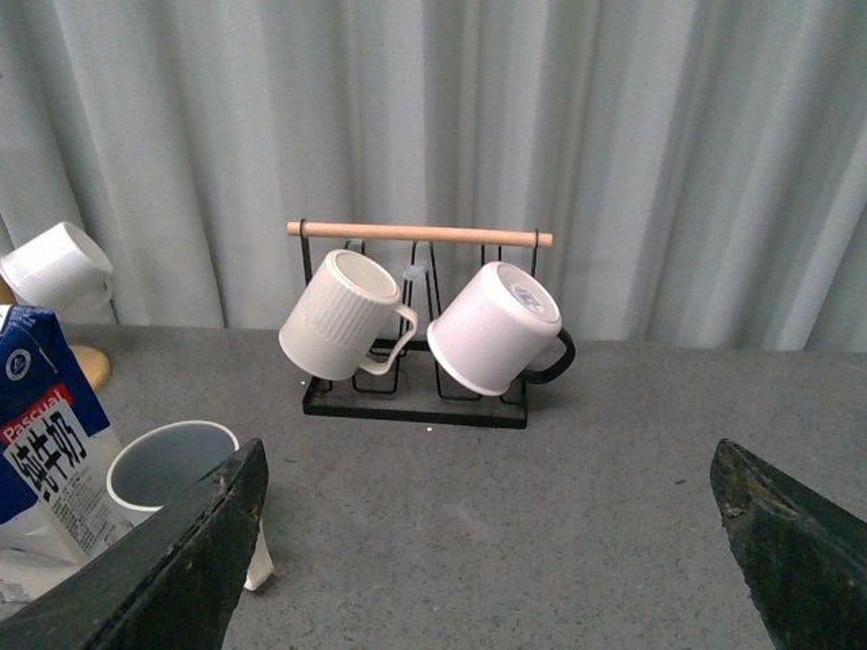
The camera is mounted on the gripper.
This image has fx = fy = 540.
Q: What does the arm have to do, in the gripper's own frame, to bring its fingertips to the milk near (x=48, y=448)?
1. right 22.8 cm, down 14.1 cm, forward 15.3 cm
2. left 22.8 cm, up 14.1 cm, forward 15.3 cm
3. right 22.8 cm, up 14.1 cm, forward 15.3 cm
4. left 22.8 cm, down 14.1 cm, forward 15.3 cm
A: 4.
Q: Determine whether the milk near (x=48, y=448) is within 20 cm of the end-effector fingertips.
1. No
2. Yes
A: 1.
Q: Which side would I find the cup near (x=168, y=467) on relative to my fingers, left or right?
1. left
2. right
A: 1.
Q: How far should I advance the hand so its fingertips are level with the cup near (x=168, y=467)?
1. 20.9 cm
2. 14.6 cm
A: 1.
